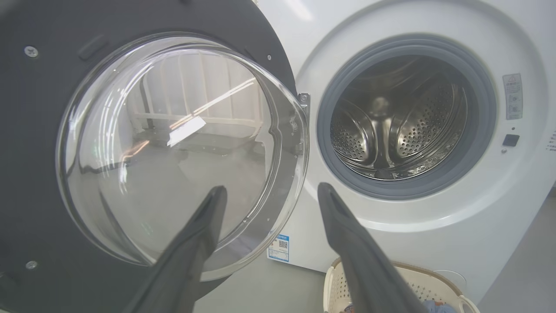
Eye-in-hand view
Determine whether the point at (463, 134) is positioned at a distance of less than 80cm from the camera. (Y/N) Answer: Y
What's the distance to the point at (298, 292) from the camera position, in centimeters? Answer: About 61.7cm.
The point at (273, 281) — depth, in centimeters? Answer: Close to 64.9cm.
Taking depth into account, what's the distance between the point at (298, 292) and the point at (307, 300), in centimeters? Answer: My estimate is 3.2cm.
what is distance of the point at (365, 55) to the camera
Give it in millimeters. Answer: 405mm or so.
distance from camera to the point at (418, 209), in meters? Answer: Looks like 0.497m.
